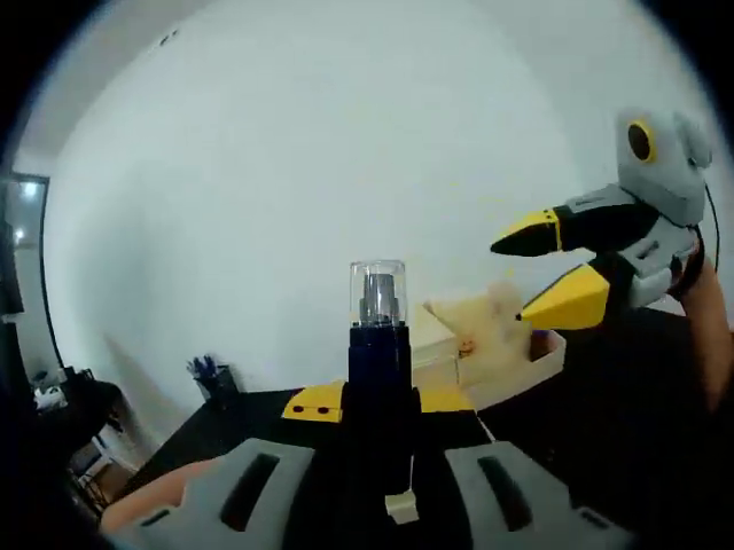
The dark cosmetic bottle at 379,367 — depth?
101 millimeters
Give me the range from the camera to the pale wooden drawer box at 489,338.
408 millimeters
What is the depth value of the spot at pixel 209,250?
479 millimeters
